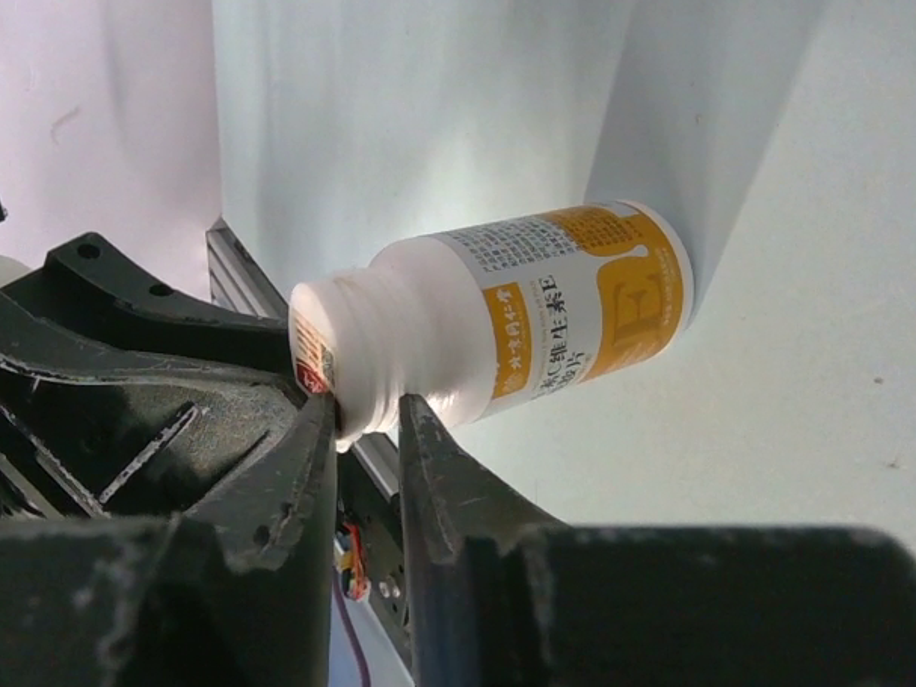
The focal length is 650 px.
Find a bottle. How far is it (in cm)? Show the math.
Location: (498, 310)
Edge pixels: (475, 227), (509, 406)
Apparent span = √((509 − 475)² + (406 − 227)²) = 182 px
True span ≈ 4.7 cm
Depth = focal length × true span ÷ apparent span = 650 × 4.7 ÷ 182 = 16.8 cm
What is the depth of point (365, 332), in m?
0.144
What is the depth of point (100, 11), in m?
0.496
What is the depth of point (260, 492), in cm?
8.8
